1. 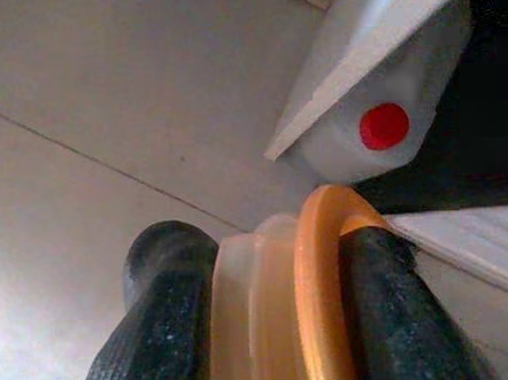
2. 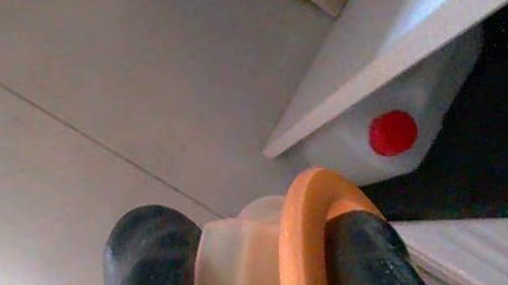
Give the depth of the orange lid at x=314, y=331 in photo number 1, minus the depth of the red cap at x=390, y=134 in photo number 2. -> -39.6 cm
